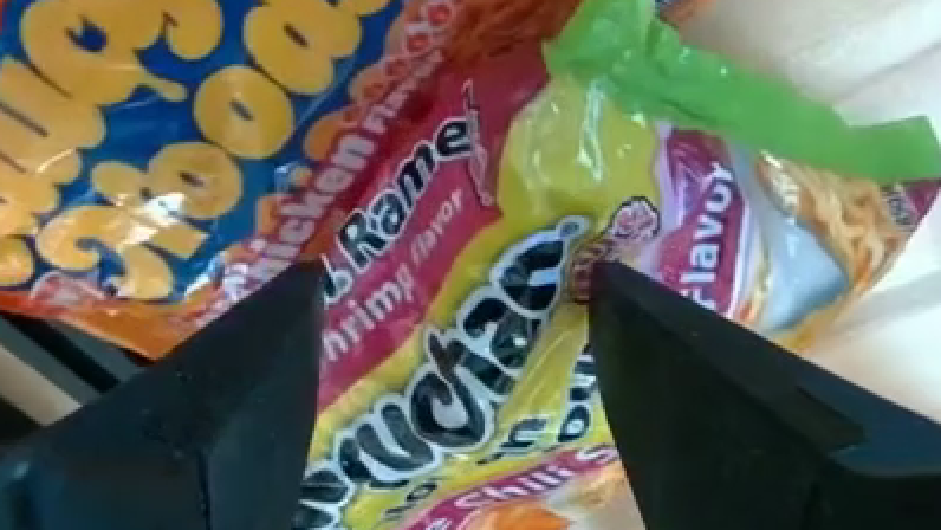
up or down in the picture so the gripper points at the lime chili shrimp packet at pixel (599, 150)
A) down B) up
B

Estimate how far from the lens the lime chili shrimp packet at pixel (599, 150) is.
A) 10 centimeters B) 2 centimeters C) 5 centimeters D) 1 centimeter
A

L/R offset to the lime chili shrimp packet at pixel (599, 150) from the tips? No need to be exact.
2 centimeters right.

